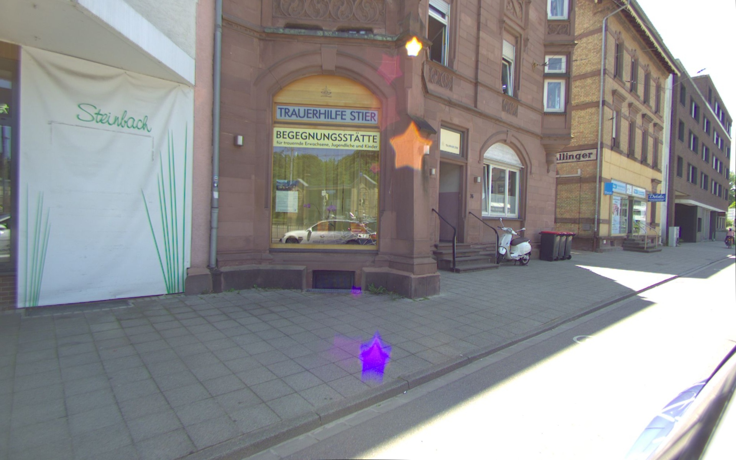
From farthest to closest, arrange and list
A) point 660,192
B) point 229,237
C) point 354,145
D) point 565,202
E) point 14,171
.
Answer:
1. point 660,192
2. point 565,202
3. point 354,145
4. point 229,237
5. point 14,171

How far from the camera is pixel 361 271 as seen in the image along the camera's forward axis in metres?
7.10

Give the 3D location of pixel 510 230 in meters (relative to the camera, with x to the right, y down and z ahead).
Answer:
(4.47, 0.14, 11.59)

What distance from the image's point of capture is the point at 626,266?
13.1 metres

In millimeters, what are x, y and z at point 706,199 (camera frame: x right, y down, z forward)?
(35875, -2613, 39765)

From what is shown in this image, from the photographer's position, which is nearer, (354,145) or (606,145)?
(354,145)

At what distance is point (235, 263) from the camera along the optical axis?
21.9 feet

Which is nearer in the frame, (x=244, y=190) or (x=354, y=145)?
(x=244, y=190)

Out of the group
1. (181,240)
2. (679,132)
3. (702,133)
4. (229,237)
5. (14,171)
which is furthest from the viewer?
(702,133)

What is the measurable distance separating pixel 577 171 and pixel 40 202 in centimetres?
2212

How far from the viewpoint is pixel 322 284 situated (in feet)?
23.7

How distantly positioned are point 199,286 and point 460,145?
325 inches

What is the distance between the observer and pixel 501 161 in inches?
510

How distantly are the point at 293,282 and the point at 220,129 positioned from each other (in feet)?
9.42

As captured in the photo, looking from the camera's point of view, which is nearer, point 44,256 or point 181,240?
point 44,256

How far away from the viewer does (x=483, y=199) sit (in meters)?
11.9

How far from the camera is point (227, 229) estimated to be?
6667 millimetres

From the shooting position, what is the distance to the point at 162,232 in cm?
599

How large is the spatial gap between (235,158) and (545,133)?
12.2 metres

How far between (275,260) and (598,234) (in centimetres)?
1848

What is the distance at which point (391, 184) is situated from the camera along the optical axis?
724 cm

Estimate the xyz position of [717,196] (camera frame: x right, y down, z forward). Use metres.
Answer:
(42.04, -3.36, 45.10)

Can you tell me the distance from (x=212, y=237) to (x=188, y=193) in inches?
31.0
